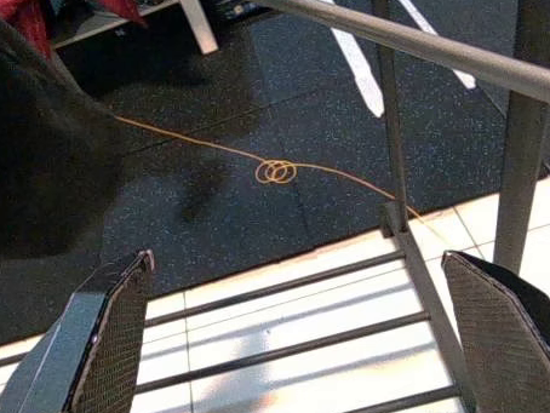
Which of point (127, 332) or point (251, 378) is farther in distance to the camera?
point (251, 378)

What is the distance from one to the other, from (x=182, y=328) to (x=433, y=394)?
0.430m

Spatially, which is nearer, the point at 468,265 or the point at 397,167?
the point at 468,265

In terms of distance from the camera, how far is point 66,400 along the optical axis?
0.069 m

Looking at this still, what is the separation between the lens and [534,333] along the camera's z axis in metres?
0.080

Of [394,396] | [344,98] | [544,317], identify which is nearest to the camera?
[544,317]

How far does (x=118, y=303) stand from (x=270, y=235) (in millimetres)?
891

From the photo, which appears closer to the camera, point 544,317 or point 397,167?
point 544,317

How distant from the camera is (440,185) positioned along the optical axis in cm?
95.1

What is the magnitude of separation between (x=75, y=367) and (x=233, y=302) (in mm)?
821

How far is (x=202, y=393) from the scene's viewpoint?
0.802 m

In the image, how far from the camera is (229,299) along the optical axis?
0.885 meters

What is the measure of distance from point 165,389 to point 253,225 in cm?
34.9

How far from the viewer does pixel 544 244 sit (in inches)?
32.79

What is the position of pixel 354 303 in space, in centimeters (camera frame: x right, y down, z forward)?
(13.4, 16.5, 83.9)

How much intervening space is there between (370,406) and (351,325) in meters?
0.131

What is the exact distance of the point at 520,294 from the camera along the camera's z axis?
88 mm

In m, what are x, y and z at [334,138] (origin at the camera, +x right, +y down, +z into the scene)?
(0.133, -0.152, 1.102)

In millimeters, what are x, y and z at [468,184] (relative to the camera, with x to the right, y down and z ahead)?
(366, -41, 940)

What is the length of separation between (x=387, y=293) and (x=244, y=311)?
251 mm

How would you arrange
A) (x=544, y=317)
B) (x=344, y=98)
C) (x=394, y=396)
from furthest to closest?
(x=344, y=98)
(x=394, y=396)
(x=544, y=317)

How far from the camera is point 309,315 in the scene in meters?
0.843

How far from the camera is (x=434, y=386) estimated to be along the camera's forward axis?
0.733m
